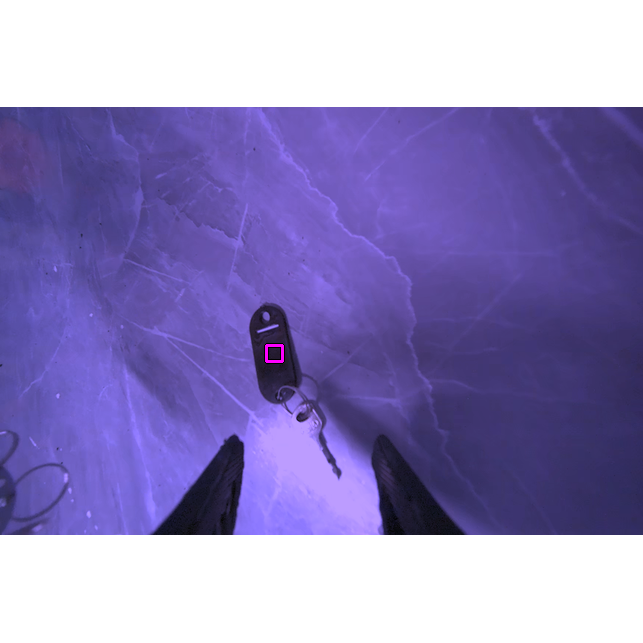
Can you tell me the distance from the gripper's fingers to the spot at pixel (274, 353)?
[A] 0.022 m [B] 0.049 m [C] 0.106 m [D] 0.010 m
[B]
